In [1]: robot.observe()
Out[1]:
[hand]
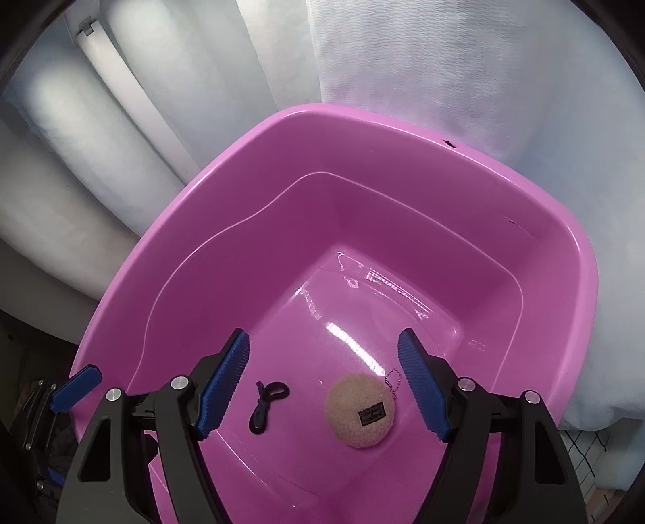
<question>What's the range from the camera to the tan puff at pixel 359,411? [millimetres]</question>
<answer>202</answer>
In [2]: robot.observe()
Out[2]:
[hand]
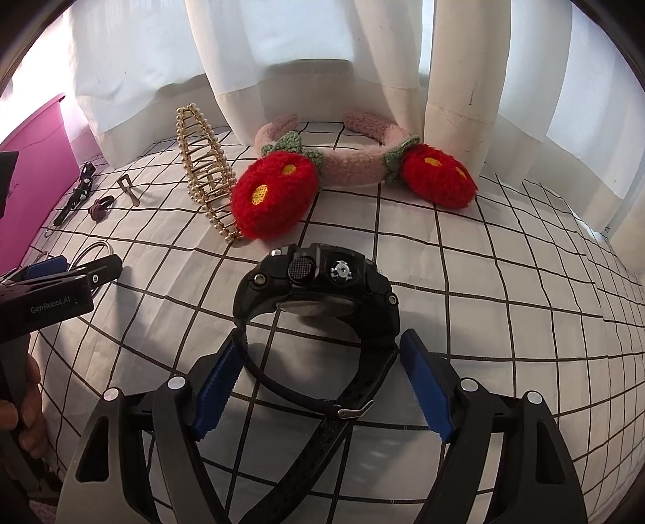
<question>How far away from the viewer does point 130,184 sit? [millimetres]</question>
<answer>214</answer>
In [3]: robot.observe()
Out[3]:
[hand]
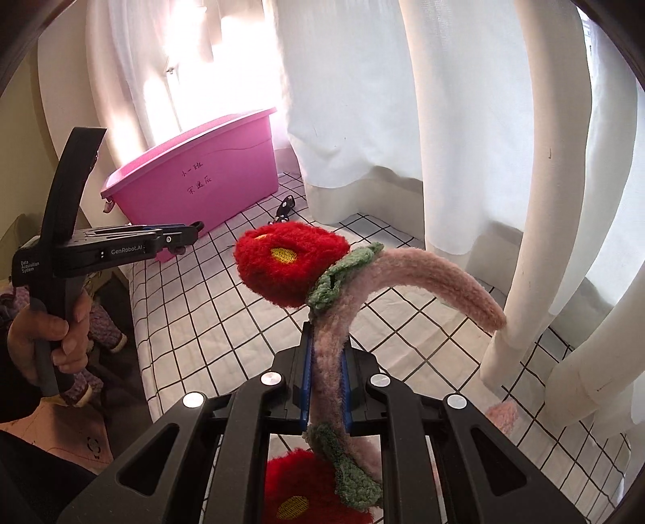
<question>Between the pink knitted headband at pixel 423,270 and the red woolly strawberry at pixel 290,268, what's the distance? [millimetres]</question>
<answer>66</answer>
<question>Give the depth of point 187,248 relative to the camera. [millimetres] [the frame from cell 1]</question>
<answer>175</answer>
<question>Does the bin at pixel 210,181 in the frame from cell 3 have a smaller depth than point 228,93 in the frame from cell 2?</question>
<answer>no</answer>
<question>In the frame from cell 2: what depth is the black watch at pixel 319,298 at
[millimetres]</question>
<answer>88</answer>
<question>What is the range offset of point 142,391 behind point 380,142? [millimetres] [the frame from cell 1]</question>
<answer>39</answer>
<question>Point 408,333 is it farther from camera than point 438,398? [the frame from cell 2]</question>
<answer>yes</answer>
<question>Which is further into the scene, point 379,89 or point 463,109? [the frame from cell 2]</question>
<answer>point 379,89</answer>
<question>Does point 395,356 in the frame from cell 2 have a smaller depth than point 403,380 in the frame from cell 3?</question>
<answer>yes</answer>
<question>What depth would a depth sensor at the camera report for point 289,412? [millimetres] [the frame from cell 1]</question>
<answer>248</answer>
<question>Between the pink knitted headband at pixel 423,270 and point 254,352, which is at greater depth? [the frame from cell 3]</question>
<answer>point 254,352</answer>
